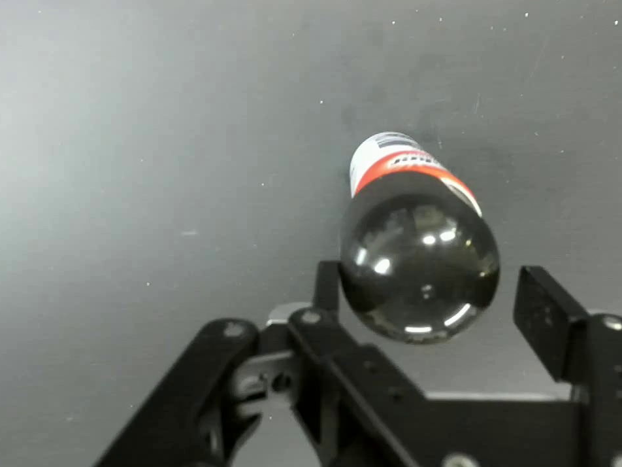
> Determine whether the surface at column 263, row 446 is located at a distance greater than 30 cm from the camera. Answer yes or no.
Yes
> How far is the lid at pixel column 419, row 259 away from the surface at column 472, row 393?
About 27.2 cm
